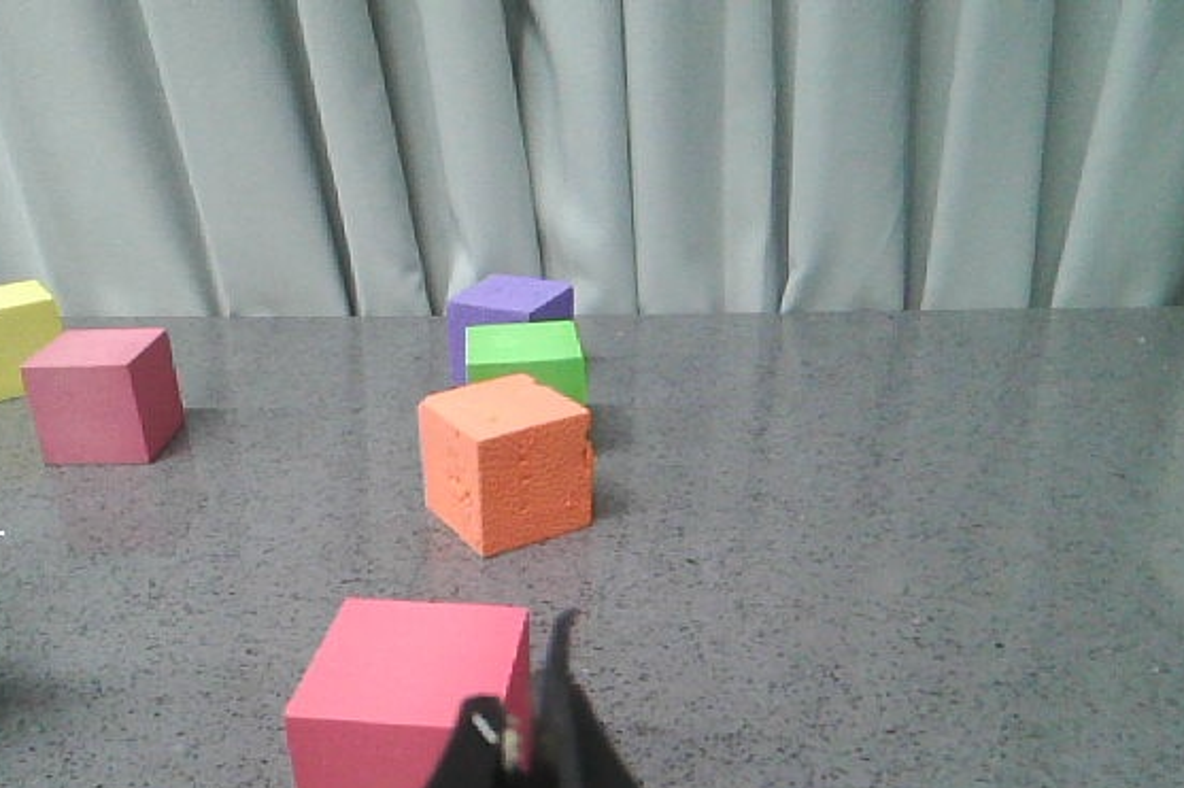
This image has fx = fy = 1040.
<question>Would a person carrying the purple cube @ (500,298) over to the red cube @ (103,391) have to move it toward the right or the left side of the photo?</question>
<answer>left</answer>
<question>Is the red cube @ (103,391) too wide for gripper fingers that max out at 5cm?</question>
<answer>Yep</answer>
